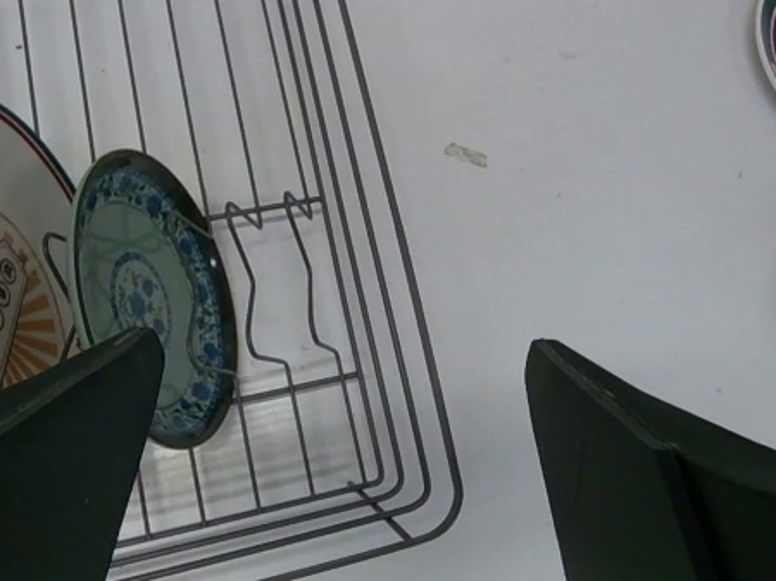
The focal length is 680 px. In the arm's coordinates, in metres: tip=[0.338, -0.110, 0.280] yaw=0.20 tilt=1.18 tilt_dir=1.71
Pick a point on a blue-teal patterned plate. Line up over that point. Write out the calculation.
Blue-teal patterned plate: pixel (143, 252)
Going straight down, the gripper lands at: (294, 427)
Gap right in the picture ≈ -0.083 m
Gap up in the picture ≈ 0.081 m
Picture right, in the arm's axes = (cos(yaw), sin(yaw)) = (cos(0.20), sin(0.20)) = (0.980, 0.199)
Picture up, in the arm's axes = (-sin(yaw), cos(yaw)) = (-0.199, 0.980)
Move = gap right · picture right + gap up · picture up = -0.083 · (0.980, 0.199) + 0.081 · (-0.199, 0.980) = (-0.097, 0.063) m
Goal = tip + move = (0.338, -0.110) + (-0.097, 0.063) = (0.241, -0.047) m
Distance to move = √((-0.097)² + 0.063²) = 0.116 m
Lined up already (within 0.02 m)? 0.116 ≥ 0.02, so no
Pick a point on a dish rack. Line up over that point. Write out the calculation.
Dish rack: pixel (157, 11)
Going straight down, the gripper lands at: (294, 427)
Gap right in the picture ≈ -0.104 m
Gap up in the picture ≈ 0.273 m
Picture right, in the arm's axes = (cos(yaw), sin(yaw)) = (cos(0.20), sin(0.20)) = (0.980, 0.199)
Picture up, in the arm's axes = (-sin(yaw), cos(yaw)) = (-0.199, 0.980)
Move = gap right · picture right + gap up · picture up = -0.104 · (0.980, 0.199) + 0.273 · (-0.199, 0.980) = (-0.156, 0.247) m
Goal = tip + move = (0.338, -0.110) + (-0.156, 0.247) = (0.182, 0.137) m
Distance to move = √((-0.156)² + 0.247²) = 0.292 m
Lined up already (within 0.02 m)? 0.292 ≥ 0.02, so no
